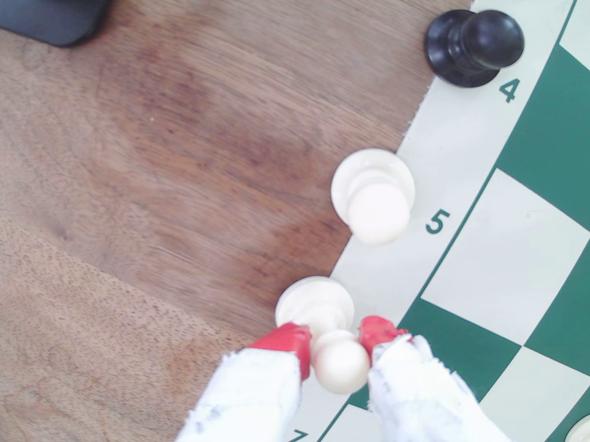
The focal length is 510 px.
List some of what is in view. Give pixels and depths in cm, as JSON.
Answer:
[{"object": "wooden table", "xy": [135, 170], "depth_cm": 11.6}, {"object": "mat", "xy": [454, 141], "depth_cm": 11.1}, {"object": "black pawn", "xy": [473, 47], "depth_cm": 8.0}]

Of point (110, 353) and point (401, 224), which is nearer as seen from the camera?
point (401, 224)

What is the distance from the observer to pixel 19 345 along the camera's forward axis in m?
0.132

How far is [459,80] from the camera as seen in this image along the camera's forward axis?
0.338ft

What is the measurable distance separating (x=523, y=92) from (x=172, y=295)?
0.330 feet

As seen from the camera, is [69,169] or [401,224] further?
[69,169]

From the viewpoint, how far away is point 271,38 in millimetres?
106

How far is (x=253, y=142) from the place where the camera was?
0.371ft

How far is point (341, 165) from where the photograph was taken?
0.111 meters

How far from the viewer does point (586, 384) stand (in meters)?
0.132

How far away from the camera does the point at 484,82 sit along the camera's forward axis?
0.103 metres

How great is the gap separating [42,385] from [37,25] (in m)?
0.110

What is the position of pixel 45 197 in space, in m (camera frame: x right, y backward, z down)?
(-0.066, -0.118, -0.007)

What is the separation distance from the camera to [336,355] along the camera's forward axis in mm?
94

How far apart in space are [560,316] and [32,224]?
0.490 feet

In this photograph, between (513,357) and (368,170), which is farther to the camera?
(513,357)

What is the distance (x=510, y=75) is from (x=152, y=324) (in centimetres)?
11.0

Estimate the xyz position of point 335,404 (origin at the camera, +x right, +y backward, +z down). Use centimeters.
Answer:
(1.1, -13.2, 5.1)
